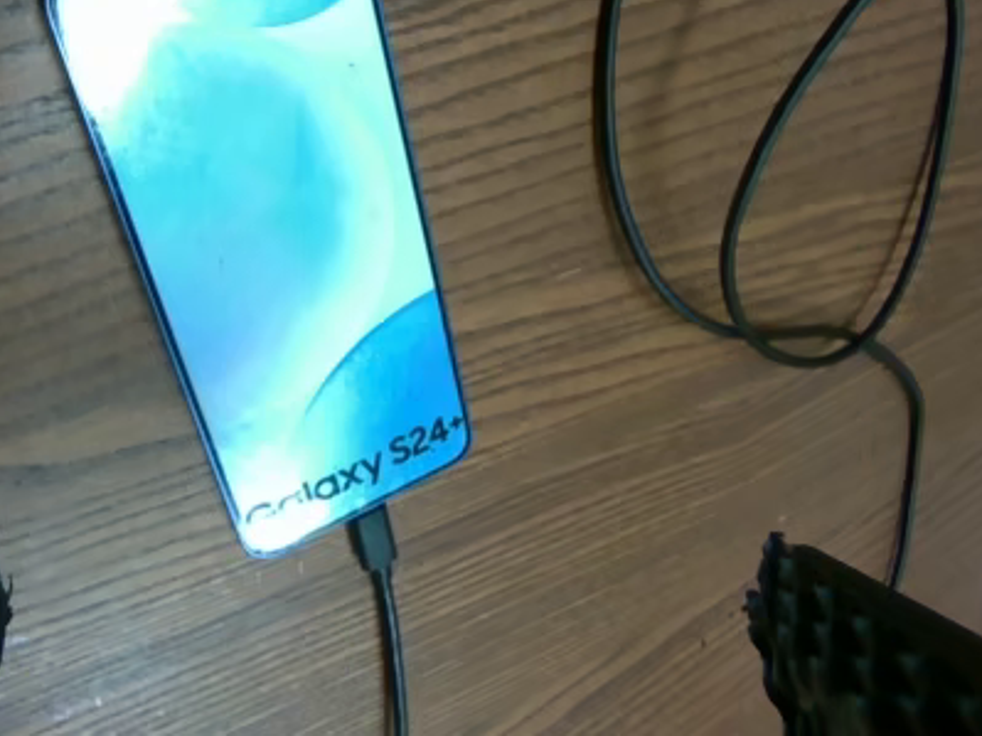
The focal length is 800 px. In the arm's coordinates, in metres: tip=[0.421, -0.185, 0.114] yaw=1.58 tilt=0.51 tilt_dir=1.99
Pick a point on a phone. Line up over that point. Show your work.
Phone: pixel (217, 25)
Going straight down, the gripper lands at: (164, 322)
Error right in the image: about 0.015 m
Error up in the image: about 0.069 m
Image right, in the arm's axes = (cos(yaw), sin(yaw)) = (cos(1.58), sin(1.58)) = (-0.009, 1.000)
Image up, in the arm's axes = (-sin(yaw), cos(yaw)) = (-1.000, -0.009)
Move = error right * image right + error up * image up = 0.015 * (-0.009, 1.000) + 0.069 * (-1.000, -0.009) = (-0.069, 0.014) m
New position = tip + move = (0.421, -0.185) + (-0.069, 0.014) = (0.352, -0.171) m
Length of the move = sqrt((-0.069)^2 + 0.014^2) = 0.070 m
Lined up already (within 0.02 m)? 0.070 >= 0.02, so no
